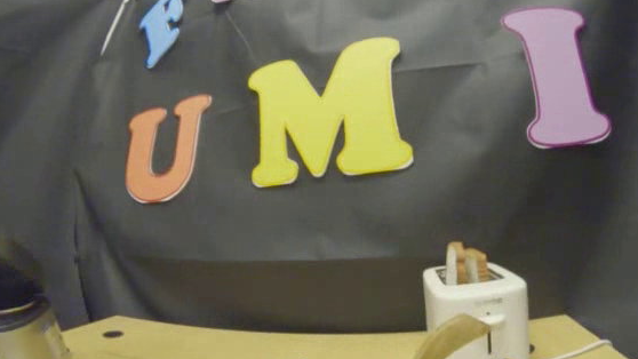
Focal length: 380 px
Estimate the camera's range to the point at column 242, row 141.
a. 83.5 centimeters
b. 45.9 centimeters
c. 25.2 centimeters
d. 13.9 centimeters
a.
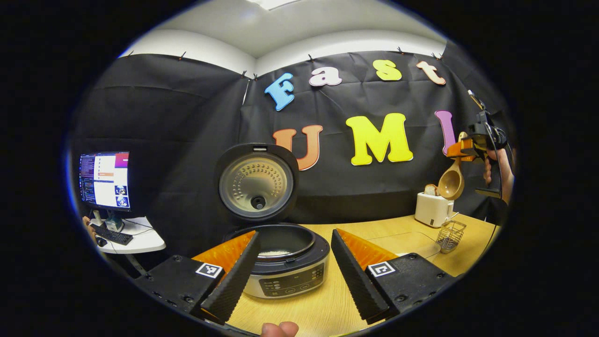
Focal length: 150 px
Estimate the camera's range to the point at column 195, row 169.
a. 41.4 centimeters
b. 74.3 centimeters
b.
